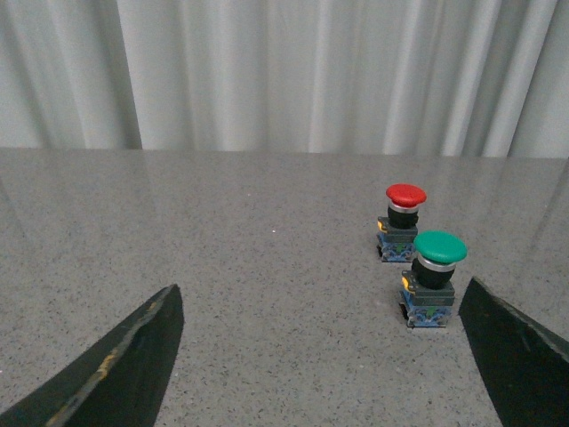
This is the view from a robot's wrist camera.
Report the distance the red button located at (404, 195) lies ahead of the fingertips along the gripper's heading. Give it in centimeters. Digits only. 22.3
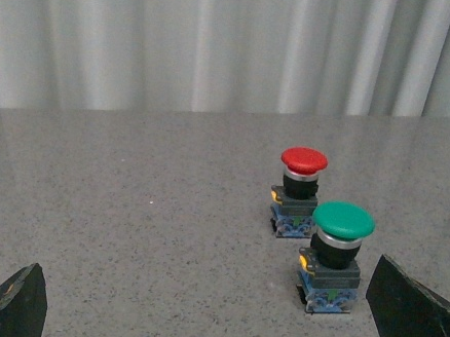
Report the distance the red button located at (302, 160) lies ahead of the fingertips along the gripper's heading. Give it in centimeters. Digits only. 22.4
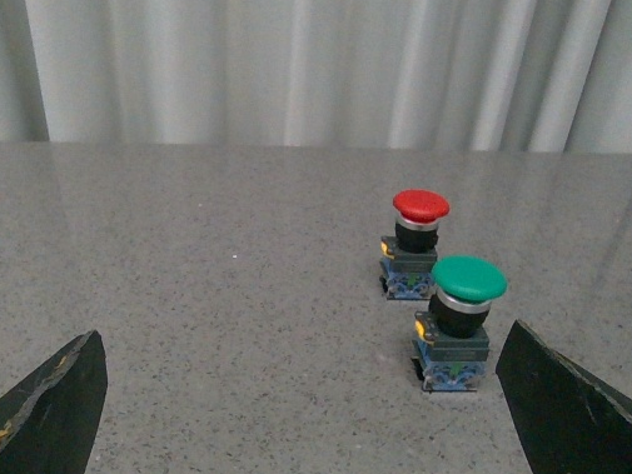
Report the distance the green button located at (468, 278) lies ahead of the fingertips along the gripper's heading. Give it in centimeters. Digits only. 13.7
